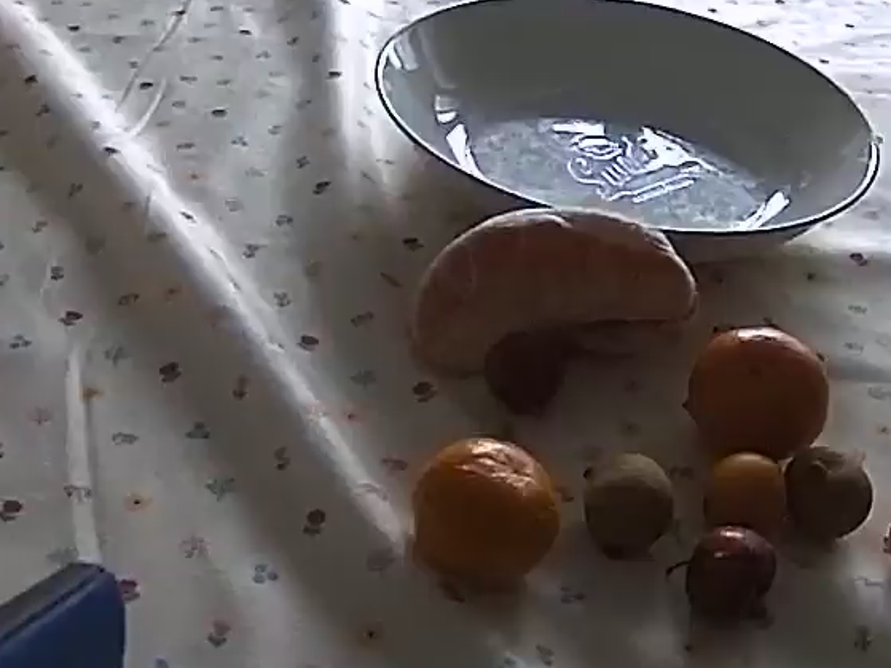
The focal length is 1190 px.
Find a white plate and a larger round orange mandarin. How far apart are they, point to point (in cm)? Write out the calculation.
White plate: pixel (681, 121), depth ≈ 53.5 cm
Larger round orange mandarin: pixel (486, 510), depth ≈ 30.1 cm
Difference in the image plane ≈ 15.7 cm
Depth difference = 53.5 - 30.1 = 23.4 cm
Straight-line distance = sqrt(difference in the image plane^2 + depth difference^2) = sqrt(15.7^2 + 23.4^2) = 28.2 cm
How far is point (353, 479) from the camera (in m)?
0.332
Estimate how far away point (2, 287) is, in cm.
39.0
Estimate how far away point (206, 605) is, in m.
0.299
